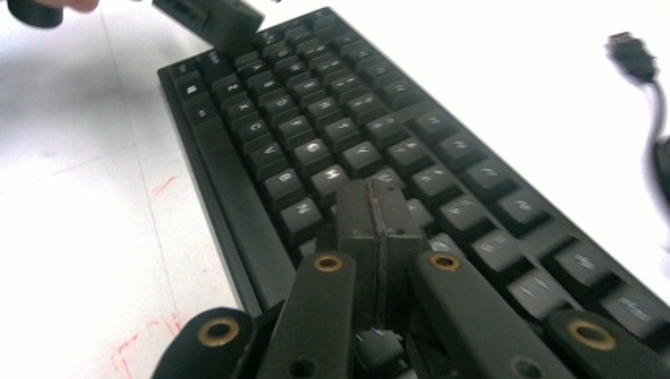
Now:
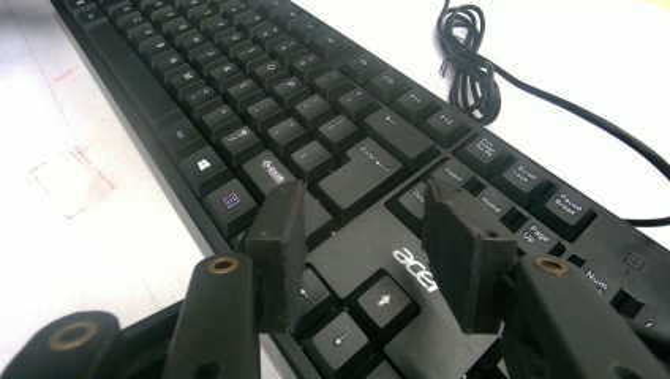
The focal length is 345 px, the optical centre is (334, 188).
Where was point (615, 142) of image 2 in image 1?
out of view
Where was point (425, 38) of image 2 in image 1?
[633, 178]
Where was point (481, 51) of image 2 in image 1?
out of view
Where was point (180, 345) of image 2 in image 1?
on the gripper
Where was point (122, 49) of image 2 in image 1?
[237, 175]
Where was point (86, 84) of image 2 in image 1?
[188, 203]
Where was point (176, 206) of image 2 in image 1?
out of view
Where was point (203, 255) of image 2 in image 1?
out of view
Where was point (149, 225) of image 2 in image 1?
out of view
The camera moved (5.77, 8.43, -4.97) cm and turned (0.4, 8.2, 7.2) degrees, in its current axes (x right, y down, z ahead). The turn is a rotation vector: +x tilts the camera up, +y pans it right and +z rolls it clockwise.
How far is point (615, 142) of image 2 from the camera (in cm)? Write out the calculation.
Match in image 1: out of view, so can't triangulate
Depth ≈ 18.0 cm
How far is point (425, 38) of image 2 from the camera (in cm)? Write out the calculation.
Match in image 1: (633, 178)
Lens distortion: small
With the camera's turn undone = (633, 178) rotated by (-0.4, -8.2, -7.2) degrees = (553, 151)
Disparity in x = 553 - 425 = 128 px
Pixels from centre = 553 - 334 = 219 px
Depth = (focal length · move right - pixels from centre · move ahead) / disparity = (345 · 5.77 - 219 · (-4.97)) / 128 = (1990.65 - (-1088.43)) / 128 = 3079.08 / 128 = 24.1 cm
